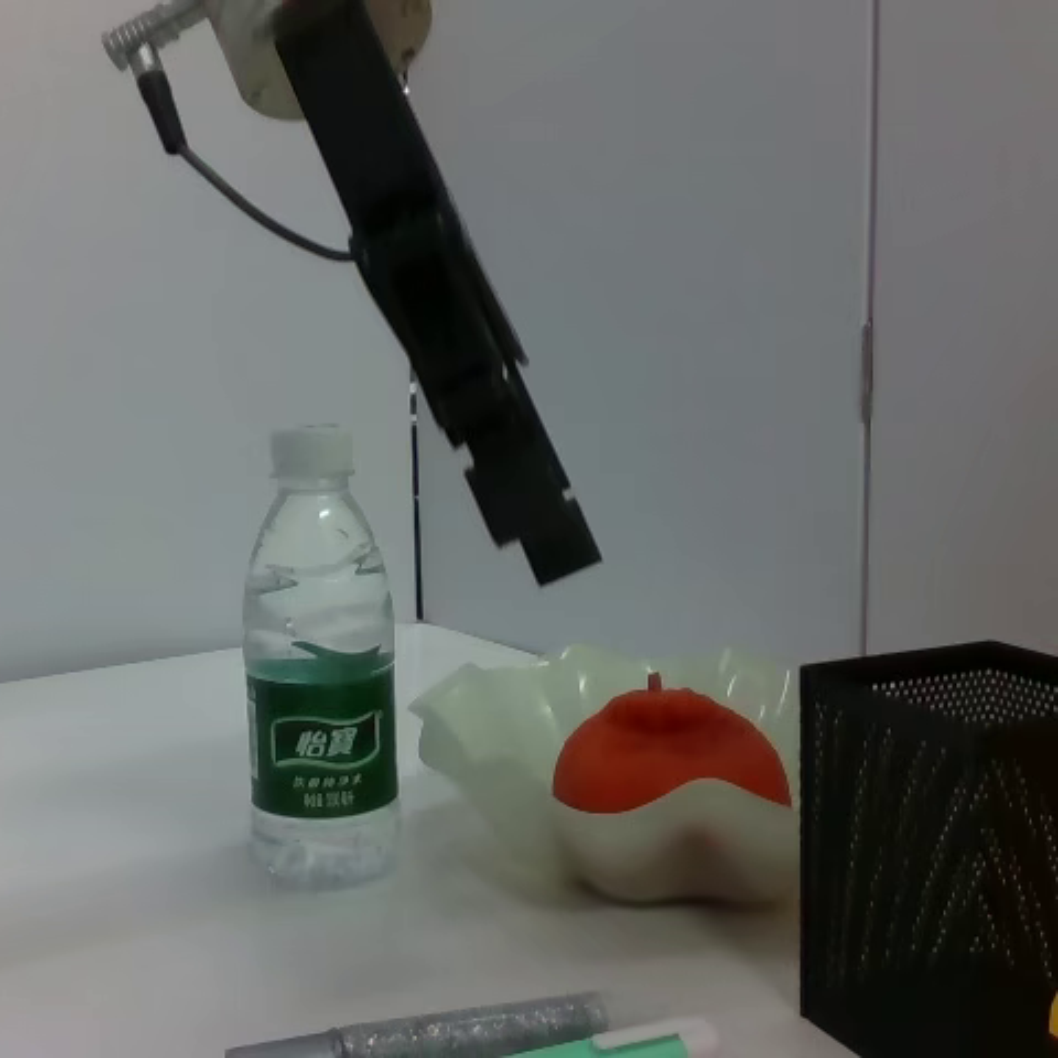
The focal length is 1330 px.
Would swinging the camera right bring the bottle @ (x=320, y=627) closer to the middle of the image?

no

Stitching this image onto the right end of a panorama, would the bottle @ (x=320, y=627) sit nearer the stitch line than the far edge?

yes

